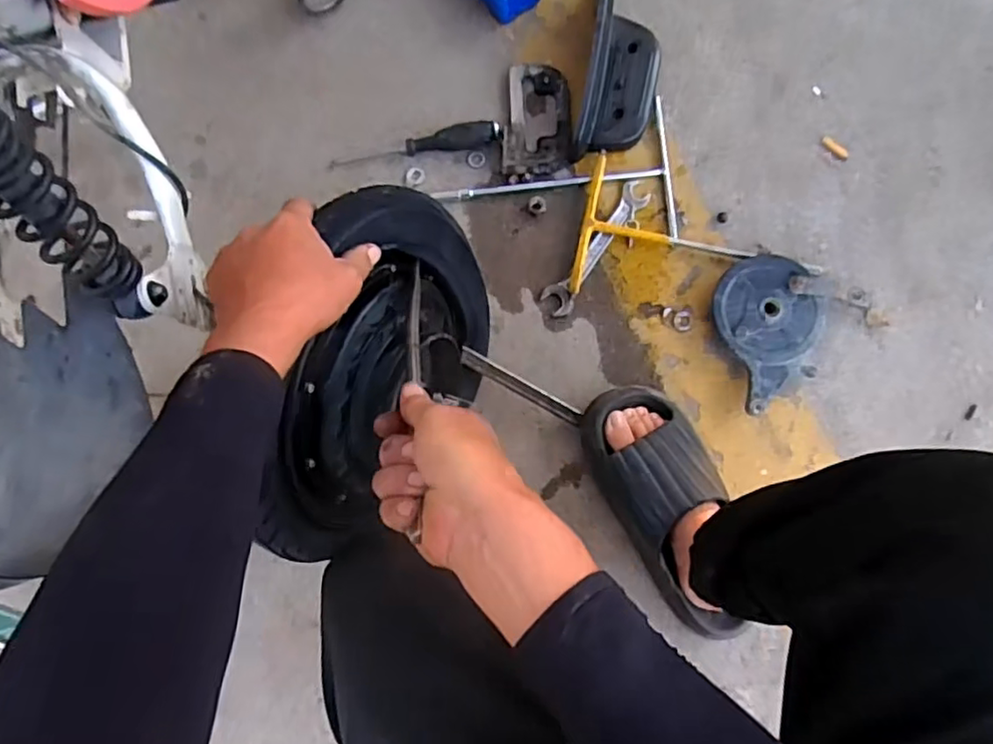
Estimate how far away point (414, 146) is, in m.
0.78
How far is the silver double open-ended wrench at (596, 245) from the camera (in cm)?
76.7
